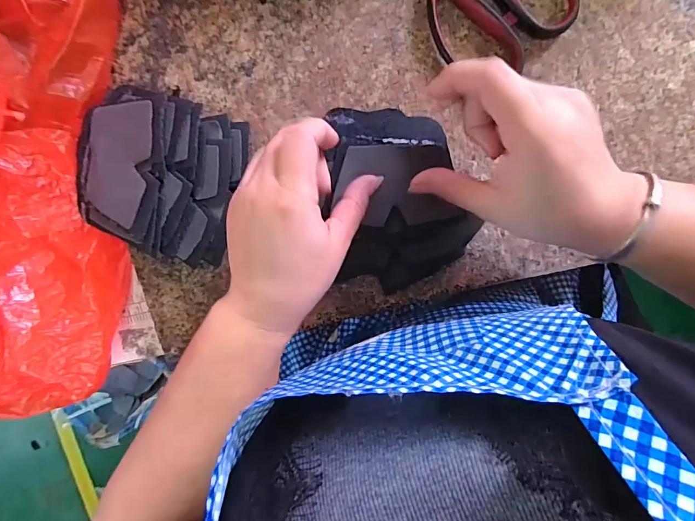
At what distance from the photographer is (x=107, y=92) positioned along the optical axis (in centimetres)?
31.7

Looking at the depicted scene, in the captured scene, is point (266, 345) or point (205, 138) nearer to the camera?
point (266, 345)

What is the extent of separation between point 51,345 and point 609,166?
1.338 ft

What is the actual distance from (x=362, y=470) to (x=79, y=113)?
31.8 cm

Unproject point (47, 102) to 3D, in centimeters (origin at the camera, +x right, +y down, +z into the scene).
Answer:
(-21.7, -11.4, 29.7)

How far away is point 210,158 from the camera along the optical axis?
0.306m

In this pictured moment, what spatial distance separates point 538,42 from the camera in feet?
0.946

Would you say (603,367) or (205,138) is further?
(205,138)

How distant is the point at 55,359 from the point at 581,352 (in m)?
0.365

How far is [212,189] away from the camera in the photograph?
0.311 meters

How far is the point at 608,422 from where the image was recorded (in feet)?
0.458

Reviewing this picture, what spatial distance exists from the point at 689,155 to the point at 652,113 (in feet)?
0.141

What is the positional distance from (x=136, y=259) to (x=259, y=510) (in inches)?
9.64

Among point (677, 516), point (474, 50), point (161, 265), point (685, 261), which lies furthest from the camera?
point (161, 265)

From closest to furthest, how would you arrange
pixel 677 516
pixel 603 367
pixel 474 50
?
pixel 677 516 → pixel 603 367 → pixel 474 50

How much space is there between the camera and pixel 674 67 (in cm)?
28.1

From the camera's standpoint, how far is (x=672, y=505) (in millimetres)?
118

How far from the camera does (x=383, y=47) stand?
0.984ft

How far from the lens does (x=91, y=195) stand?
30.8 cm

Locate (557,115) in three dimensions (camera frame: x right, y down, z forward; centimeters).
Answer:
(10.7, -7.3, 19.6)

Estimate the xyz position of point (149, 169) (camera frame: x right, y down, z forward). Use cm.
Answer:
(-14.3, -6.6, 29.3)

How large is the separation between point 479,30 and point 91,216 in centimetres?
32.7

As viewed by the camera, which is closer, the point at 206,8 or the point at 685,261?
the point at 685,261
